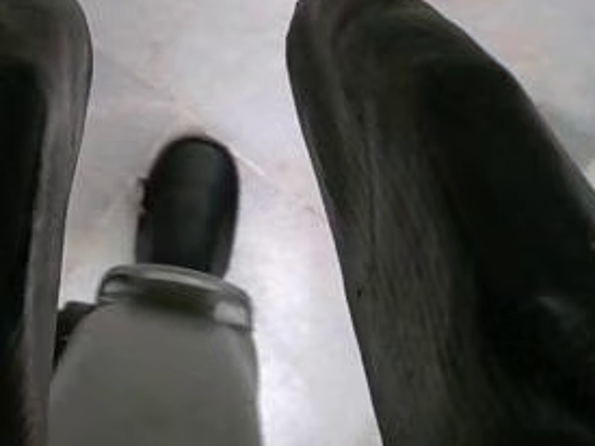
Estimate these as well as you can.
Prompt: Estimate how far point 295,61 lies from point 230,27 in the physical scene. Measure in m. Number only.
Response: 0.558

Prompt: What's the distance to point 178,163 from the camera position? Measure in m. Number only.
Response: 0.638

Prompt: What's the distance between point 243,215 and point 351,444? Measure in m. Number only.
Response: 0.201

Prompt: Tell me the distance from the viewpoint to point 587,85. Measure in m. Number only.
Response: 0.704

